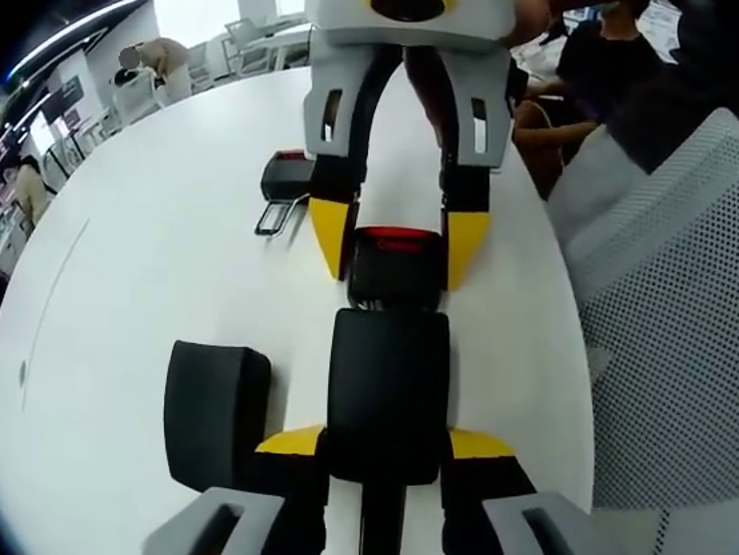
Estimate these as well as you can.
(1) Which lies at a shorter distance from the camera: the spot at pixel <207, 227> or the spot at pixel <240, 70>?
Solution: the spot at pixel <207, 227>
(2) Which sits in front relative to the camera, the spot at pixel <386, 124> or the spot at pixel <272, 238>?
Solution: the spot at pixel <272, 238>
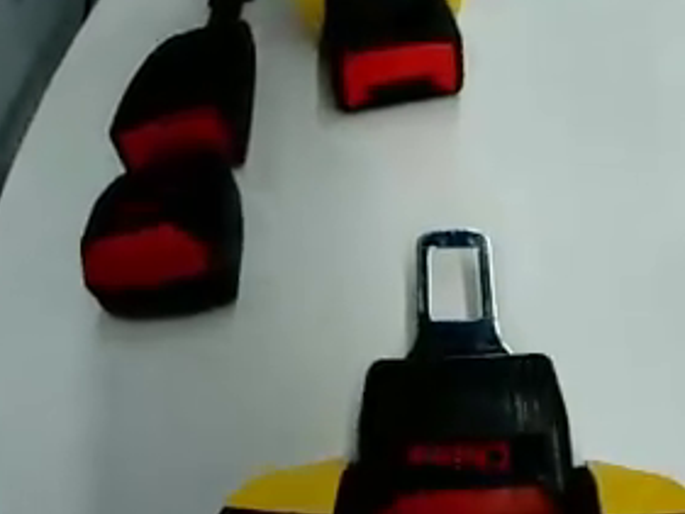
(3) Which lies at a shorter distance from the camera: the spot at pixel <569, 405> or the spot at pixel <47, 356>?
Solution: the spot at pixel <569, 405>
(4) Which sits in front relative to the camera, the spot at pixel <103, 137> or the spot at pixel <676, 415>?
Solution: the spot at pixel <676, 415>
